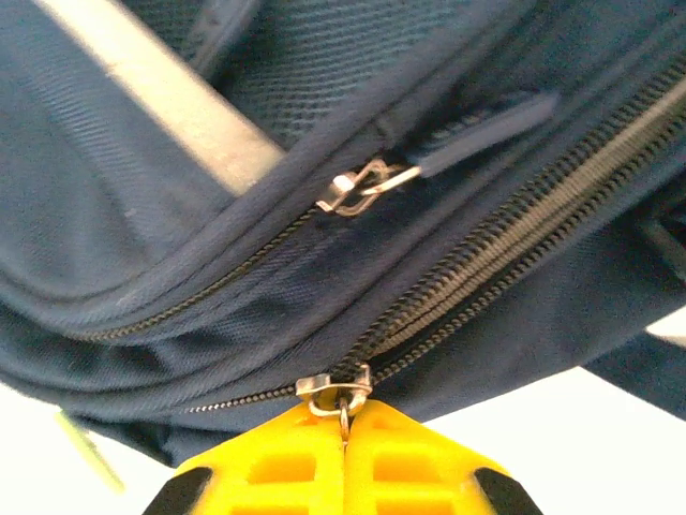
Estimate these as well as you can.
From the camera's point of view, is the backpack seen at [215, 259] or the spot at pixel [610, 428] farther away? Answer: The spot at pixel [610, 428].
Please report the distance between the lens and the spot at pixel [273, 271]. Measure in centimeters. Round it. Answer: 8 centimeters.
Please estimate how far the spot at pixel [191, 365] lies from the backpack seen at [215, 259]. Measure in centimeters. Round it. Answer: 3 centimeters.
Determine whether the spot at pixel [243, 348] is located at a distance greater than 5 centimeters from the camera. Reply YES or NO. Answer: YES.
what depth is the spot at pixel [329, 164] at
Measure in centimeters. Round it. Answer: 7 centimeters.
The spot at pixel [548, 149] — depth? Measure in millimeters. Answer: 80 millimeters.
